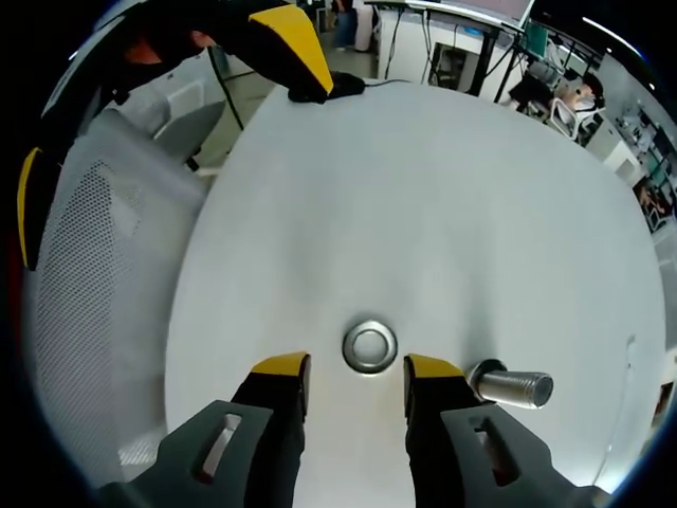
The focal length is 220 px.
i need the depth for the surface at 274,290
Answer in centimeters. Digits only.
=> 15.5
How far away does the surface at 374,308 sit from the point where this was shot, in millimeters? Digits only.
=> 148
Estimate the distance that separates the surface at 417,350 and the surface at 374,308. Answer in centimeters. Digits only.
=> 4.1
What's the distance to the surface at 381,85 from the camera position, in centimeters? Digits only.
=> 27.8
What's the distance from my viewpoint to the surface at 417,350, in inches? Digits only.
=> 5.3
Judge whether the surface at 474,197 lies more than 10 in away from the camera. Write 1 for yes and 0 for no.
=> 0
